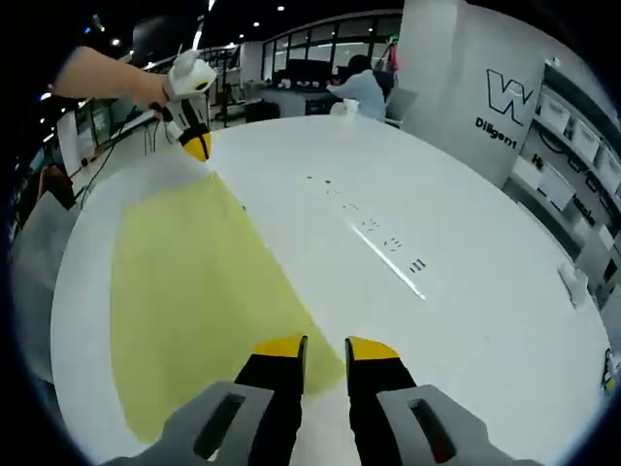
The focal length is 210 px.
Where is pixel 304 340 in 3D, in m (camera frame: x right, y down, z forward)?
(-0.010, 0.052, 0.102)

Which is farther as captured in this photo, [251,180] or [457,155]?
[457,155]

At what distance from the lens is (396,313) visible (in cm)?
18.5

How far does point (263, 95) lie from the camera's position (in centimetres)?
217.2

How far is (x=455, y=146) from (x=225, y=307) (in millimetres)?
2524

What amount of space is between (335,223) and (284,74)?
2.77 meters

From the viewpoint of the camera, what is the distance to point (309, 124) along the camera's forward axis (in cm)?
61.0

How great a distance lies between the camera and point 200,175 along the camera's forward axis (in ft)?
1.09

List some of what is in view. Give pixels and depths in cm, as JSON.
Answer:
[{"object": "table", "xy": [466, 292], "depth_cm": 20.6}, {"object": "seated person", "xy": [365, 87], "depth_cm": 147.5}, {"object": "garment", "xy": [193, 292], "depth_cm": 17.3}]

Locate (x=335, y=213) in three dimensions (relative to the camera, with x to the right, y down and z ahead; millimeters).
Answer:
(18, -42, 282)

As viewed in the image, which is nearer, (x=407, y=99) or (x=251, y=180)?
(x=251, y=180)

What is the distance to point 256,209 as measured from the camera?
10.77 inches

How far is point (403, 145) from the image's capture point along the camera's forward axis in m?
0.57

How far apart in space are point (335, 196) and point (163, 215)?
27.4 centimetres

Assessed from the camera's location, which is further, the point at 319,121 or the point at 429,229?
the point at 319,121

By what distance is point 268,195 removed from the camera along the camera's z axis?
0.30m

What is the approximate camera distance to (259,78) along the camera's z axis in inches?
181.04

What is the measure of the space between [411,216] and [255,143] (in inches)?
15.96
